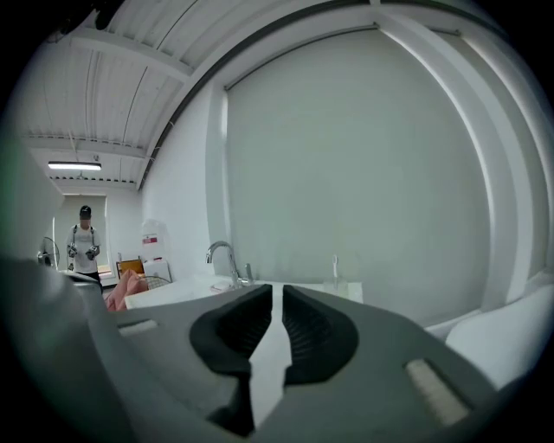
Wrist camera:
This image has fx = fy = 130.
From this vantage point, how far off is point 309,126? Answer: It's 596 mm away.
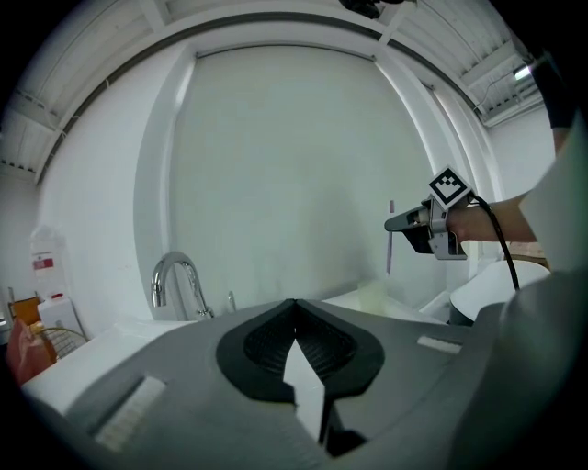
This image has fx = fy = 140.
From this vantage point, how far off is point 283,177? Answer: It's 517 mm away.
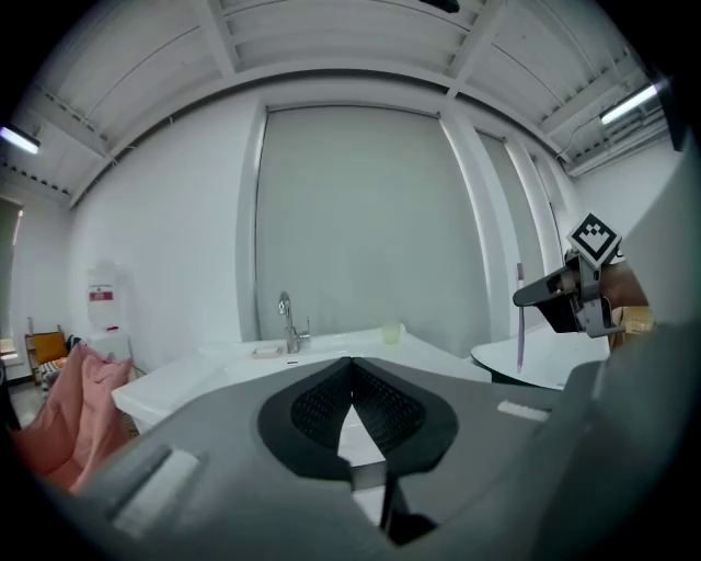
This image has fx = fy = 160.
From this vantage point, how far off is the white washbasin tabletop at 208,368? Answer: It's 464 mm away.
